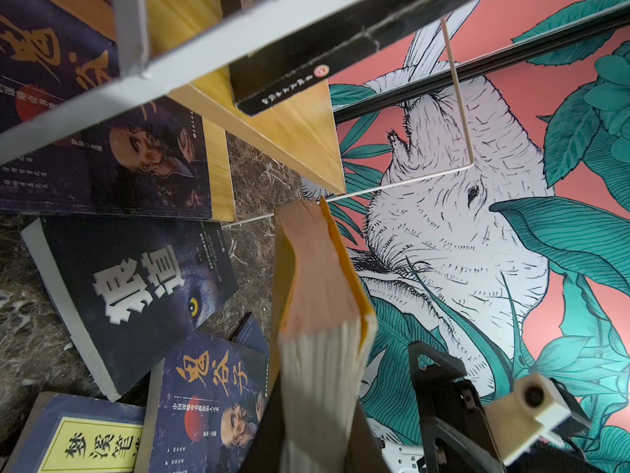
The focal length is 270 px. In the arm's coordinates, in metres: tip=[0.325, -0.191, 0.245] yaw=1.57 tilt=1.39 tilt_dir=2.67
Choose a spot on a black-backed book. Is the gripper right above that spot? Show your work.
Black-backed book: pixel (26, 58)
Spot straight below the gripper: (5, 401)
Error right in the picture ≈ -0.090 m, after correcting for the viewing angle (in raw pixels, the point is right of the landing spot)
Error up in the picture ≈ 0.181 m
Picture right, in the arm's axes = (cos(yaw), sin(yaw)) = (cos(1.57), sin(1.57)) = (0.001, 1.000)
Picture up, in the arm's axes = (-sin(yaw), cos(yaw)) = (-1.000, 0.001)
Move = error right × picture right + error up × picture up = -0.090 × (0.001, 1.000) + 0.181 × (-1.000, 0.001) = (-0.181, -0.090) m
Target = tip + move = (0.325, -0.191) + (-0.181, -0.090) = (0.144, -0.281) m
Distance to move = √((-0.181)² + (-0.090)²) = 0.202 m
Lined up (within 0.02 m)? 0.202 ≥ 0.02, so no
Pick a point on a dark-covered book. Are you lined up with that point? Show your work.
Dark-covered book: pixel (139, 278)
Spot straight below the gripper: (5, 401)
Error right in the picture ≈ 0.064 m
Error up in the picture ≈ 0.102 m
Picture right, in the arm's axes = (cos(yaw), sin(yaw)) = (cos(1.57), sin(1.57)) = (0.001, 1.000)
Picture up, in the arm's axes = (-sin(yaw), cos(yaw)) = (-1.000, 0.001)
Move = error right × picture right + error up × picture up = 0.064 × (0.001, 1.000) + 0.102 × (-1.000, 0.001) = (-0.102, 0.064) m
Target = tip + move = (0.325, -0.191) + (-0.102, 0.064) = (0.223, -0.127) m
Distance to move = √((-0.102)² + 0.064²) = 0.120 m
Lined up (within 0.02 m)? 0.120 ≥ 0.02, so no
